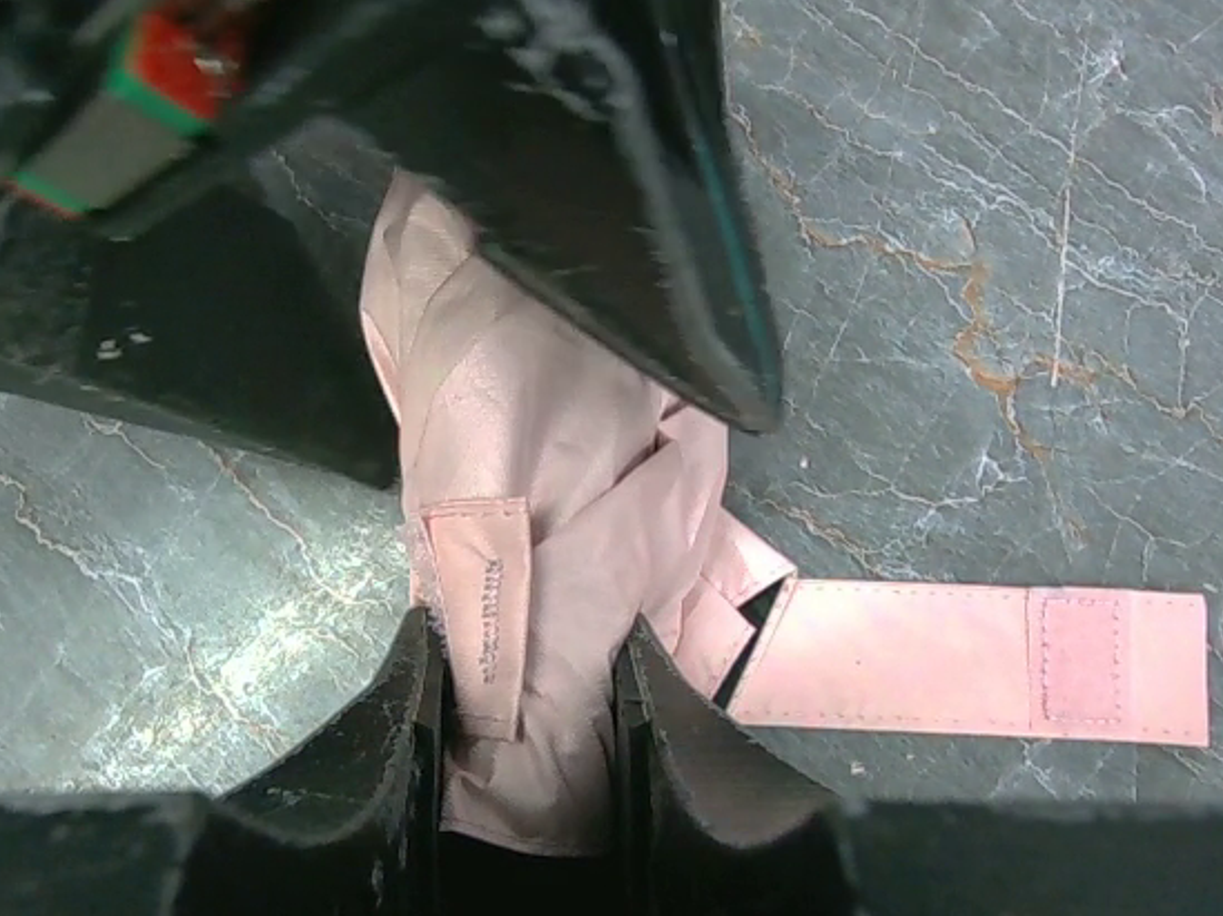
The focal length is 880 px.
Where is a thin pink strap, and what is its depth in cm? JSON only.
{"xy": [1070, 663], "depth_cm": 17.6}
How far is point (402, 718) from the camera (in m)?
0.102
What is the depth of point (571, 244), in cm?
8.2
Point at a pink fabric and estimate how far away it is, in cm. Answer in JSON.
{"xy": [564, 484], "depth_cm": 12.0}
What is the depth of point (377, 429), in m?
0.178
